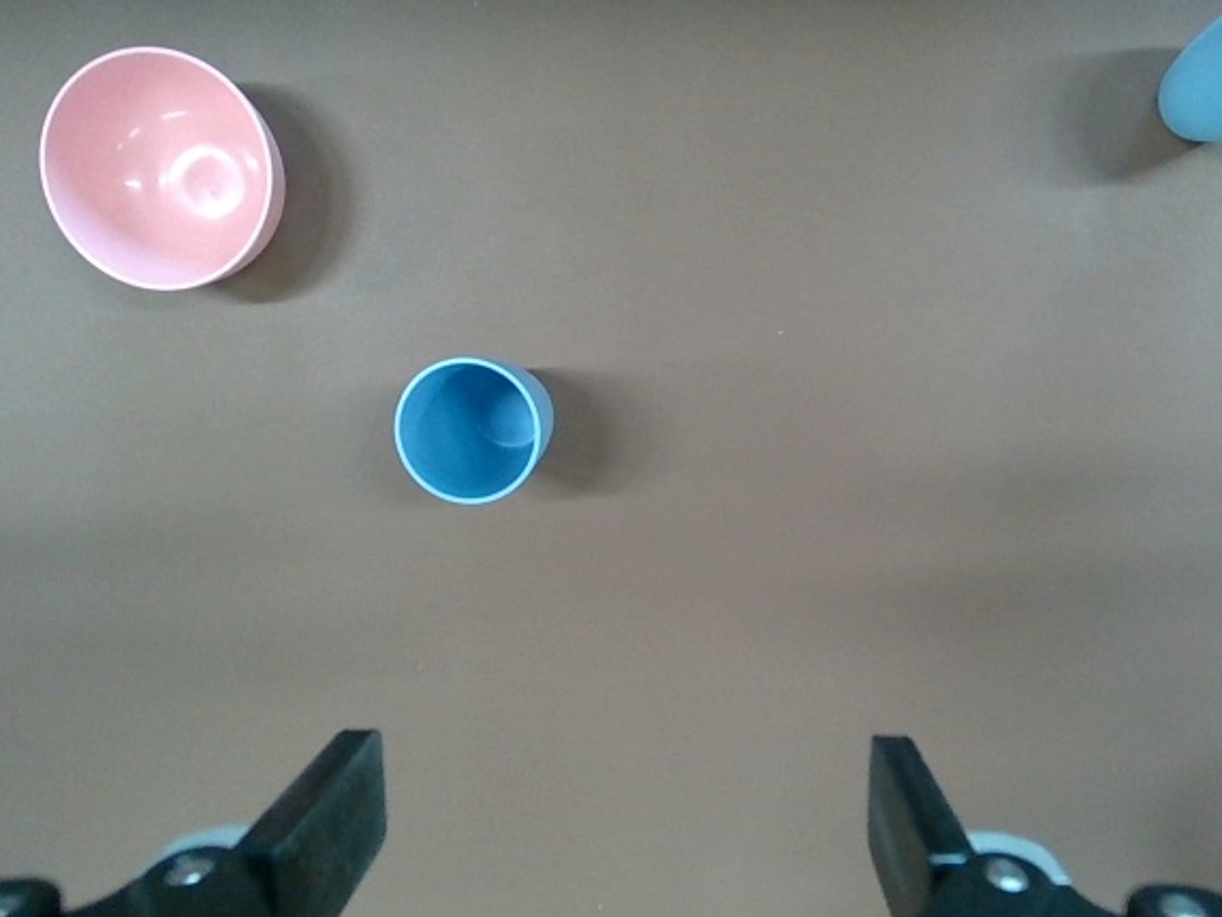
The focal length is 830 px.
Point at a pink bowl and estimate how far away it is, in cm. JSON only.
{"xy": [159, 161], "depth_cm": 51.0}
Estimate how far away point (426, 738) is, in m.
0.585
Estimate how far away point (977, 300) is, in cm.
53.0
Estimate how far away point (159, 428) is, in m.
0.552
